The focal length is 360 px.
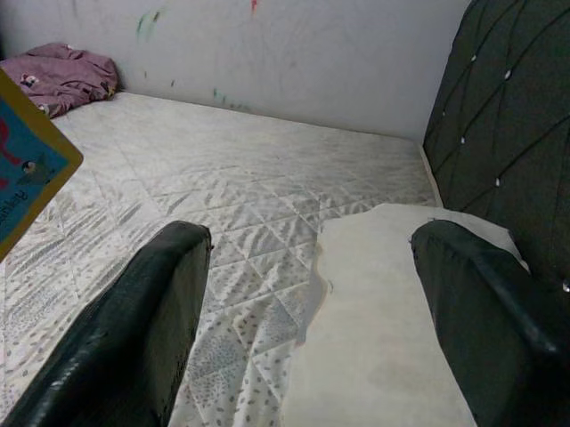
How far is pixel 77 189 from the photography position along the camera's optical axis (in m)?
0.849

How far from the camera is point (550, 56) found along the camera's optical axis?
1.922 feet

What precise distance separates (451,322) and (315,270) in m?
0.482

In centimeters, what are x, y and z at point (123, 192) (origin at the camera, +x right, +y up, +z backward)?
(-38.4, 4.0, -85.5)

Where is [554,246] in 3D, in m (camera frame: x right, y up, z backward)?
(0.358, -0.050, -0.482)

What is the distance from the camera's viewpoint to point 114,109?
132.6 centimetres

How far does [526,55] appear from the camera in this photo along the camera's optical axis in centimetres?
66.3

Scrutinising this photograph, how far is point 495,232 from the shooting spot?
0.551 meters

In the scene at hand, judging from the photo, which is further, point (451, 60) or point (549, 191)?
point (451, 60)

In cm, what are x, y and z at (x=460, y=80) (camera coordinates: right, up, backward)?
(49.0, 36.1, -101.1)

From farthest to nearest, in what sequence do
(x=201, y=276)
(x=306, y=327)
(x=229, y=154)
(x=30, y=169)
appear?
(x=229, y=154), (x=306, y=327), (x=30, y=169), (x=201, y=276)

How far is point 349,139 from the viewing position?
1289mm

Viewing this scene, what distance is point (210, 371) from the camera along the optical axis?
49.7 centimetres

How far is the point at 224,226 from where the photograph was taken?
78.2 centimetres

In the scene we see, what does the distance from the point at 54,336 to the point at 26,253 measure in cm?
22.0

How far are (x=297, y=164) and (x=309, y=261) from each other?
1.438ft

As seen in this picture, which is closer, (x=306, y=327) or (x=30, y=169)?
(x=30, y=169)

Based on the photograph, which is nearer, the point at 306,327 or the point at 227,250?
the point at 306,327

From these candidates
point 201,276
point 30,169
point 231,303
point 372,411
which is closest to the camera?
point 201,276

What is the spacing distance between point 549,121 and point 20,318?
84.8 cm

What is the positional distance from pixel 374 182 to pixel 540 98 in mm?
473

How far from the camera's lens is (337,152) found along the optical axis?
3.873 feet

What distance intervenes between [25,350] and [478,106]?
98.1 cm
